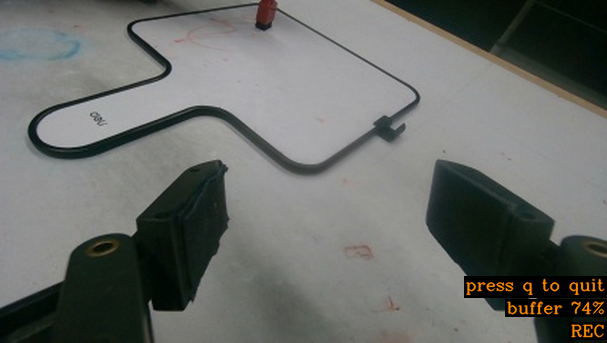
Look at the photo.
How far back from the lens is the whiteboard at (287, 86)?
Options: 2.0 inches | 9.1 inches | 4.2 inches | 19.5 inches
9.1 inches
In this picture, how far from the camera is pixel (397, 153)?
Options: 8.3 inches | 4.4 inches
8.3 inches
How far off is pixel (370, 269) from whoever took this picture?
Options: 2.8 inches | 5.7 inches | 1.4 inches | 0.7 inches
5.7 inches
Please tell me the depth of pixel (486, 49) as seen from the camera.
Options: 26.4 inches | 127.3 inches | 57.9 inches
57.9 inches
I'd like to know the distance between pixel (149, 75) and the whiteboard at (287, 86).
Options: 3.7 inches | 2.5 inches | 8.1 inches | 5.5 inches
3.7 inches
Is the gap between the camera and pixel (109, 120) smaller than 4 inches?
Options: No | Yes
No
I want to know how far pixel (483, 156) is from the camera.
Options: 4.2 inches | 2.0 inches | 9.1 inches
9.1 inches
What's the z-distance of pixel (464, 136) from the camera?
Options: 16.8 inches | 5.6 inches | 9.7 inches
9.7 inches
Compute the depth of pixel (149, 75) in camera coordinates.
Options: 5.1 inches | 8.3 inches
8.3 inches
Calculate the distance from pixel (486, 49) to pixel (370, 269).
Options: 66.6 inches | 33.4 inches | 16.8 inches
66.6 inches
